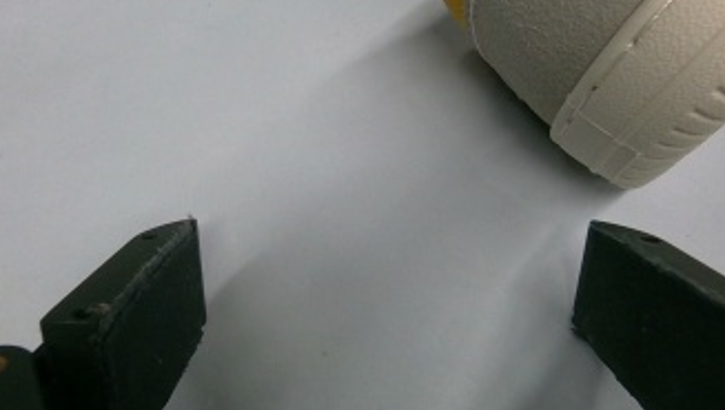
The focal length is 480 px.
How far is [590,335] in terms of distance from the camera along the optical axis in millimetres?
98

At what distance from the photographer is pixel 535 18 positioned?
0.354ft

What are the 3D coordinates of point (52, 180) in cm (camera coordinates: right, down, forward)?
(-8.4, -0.7, 12.7)

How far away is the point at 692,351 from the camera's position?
68 mm

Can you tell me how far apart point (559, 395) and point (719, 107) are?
67mm

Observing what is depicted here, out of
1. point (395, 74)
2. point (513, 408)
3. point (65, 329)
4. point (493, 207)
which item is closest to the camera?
point (65, 329)

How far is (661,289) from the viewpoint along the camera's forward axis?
7.3 centimetres

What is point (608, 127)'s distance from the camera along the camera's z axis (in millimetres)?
108

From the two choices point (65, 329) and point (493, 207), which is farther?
point (493, 207)

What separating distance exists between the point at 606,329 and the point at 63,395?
0.087 metres

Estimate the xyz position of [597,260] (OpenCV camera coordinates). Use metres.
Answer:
(0.043, 0.010, 0.089)

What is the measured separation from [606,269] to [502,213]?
0.040 meters

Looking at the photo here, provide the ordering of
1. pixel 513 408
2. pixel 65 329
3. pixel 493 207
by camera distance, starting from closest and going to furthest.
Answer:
pixel 65 329 → pixel 513 408 → pixel 493 207

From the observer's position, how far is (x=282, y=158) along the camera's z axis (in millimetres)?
131

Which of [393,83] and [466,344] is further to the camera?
[393,83]

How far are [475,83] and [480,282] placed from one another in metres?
0.063

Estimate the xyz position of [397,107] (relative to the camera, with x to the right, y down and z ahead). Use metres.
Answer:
(0.010, -0.028, 0.141)

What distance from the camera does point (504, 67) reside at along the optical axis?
0.124m

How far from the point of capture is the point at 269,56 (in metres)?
0.150

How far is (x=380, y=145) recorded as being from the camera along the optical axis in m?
0.134

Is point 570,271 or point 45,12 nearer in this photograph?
point 570,271

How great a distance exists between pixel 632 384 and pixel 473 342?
0.115ft

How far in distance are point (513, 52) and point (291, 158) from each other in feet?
0.204
